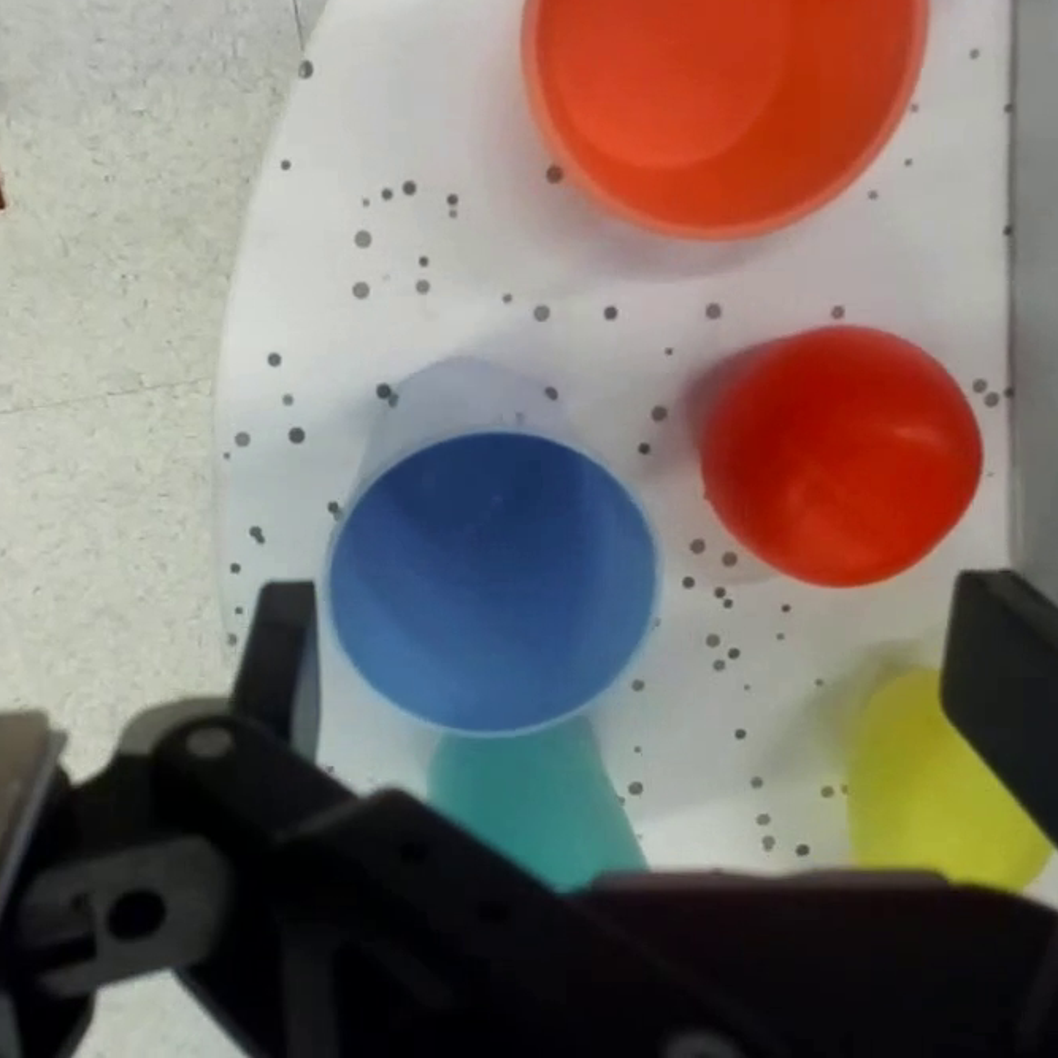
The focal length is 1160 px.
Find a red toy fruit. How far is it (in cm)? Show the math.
Position in the image: (841, 454)
Edges: (719, 518), (962, 393)
Size in the image = √((962 - 719)² + (518 - 393)²) = 273 px
Actual size ≈ 4.5 cm
Depth = focal length · actual size / size in the image = 1160 · 4.5 / 273 = 19.1 cm
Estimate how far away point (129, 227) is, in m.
0.770
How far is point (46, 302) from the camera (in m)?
0.785
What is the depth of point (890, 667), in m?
0.239
